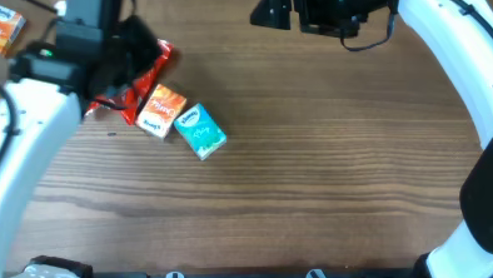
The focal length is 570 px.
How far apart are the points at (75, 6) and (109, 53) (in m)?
0.073
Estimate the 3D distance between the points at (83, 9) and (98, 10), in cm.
1.6
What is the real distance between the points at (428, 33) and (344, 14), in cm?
16.1
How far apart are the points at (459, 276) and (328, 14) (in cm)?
32.8
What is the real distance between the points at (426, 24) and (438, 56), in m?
0.032
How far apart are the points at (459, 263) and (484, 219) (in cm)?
15.3
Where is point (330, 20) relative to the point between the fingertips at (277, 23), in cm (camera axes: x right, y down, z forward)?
5.9, 0.6, -8.6
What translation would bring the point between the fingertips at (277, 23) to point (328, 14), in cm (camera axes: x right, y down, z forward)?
5.4, -0.1, -9.3
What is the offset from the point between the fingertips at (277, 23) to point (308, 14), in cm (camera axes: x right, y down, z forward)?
2.7, 0.1, -10.9
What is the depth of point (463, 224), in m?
0.570
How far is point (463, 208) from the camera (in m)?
0.513
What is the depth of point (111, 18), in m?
0.617
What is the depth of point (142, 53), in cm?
71.2
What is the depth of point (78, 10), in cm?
59.0
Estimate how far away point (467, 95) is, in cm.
49.7
